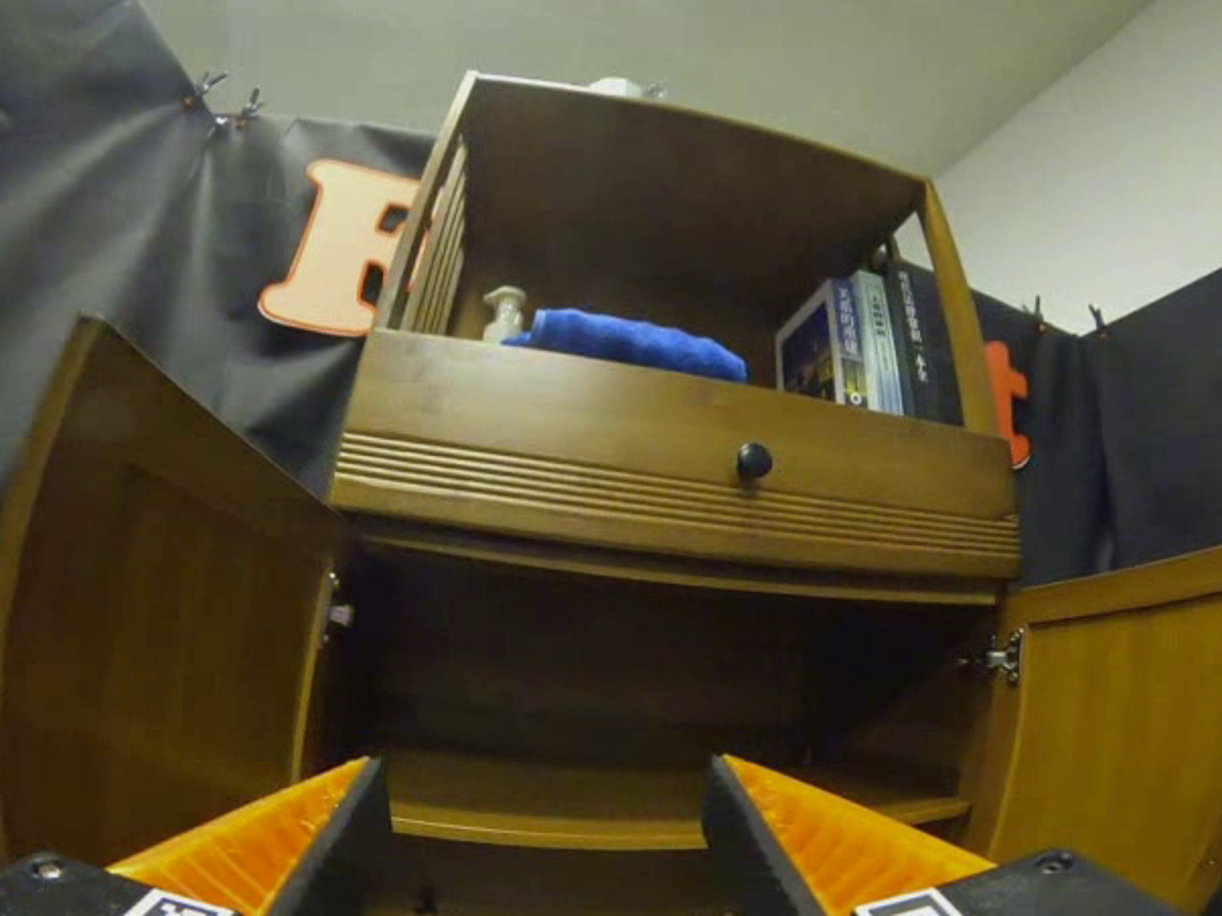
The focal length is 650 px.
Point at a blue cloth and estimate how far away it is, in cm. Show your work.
Location: (592, 335)
Endpoints: (532, 326), (742, 359)
Size in pixels = sqrt((742 - 532)^2 + (359 - 326)^2) = 213 px
Real size: about 15.8 cm
Depth = focal length * real size / size in pixels = 650 * 15.8 / 213 = 48.2 cm
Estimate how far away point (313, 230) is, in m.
0.783
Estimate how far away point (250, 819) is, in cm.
10.4
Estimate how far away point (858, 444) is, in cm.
42.0
